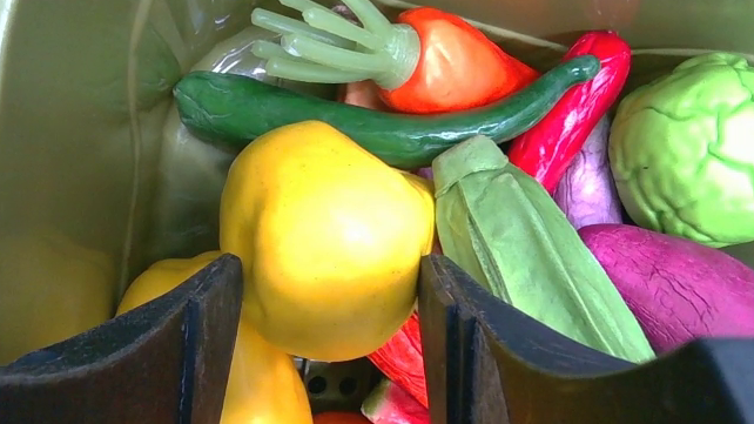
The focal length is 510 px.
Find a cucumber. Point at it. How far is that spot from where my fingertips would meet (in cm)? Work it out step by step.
Where the fingertips would meet: pixel (330, 265), depth ~ 14.9 cm
Cucumber: pixel (235, 107), depth ~ 19.2 cm
Ahead = object depth - fingertip depth = 19.2 - 14.9 = 4.3 cm
Right of the fingertips ~ -3.8 cm
Down from the fingertips ~ -5.4 cm
Total distance = sqrt(ahead**2 + right**2 + down**2) = sqrt(4.3**2 + (-3.8)**2 + (-5.4)**2) = 7.9 cm
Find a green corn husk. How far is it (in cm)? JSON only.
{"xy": [509, 236], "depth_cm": 14.5}
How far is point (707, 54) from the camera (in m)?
0.187
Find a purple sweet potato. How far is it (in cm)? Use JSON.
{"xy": [695, 294], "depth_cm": 16.0}
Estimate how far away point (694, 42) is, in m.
0.190
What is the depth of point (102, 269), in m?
0.164
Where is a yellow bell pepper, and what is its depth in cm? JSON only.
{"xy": [325, 213], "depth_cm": 13.1}
